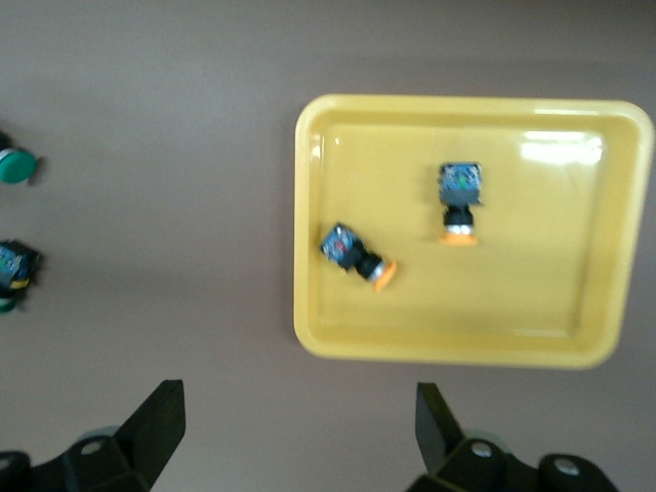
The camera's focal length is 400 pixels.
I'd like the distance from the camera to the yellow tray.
about 426 mm

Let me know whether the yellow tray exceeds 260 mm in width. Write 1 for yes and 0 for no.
1

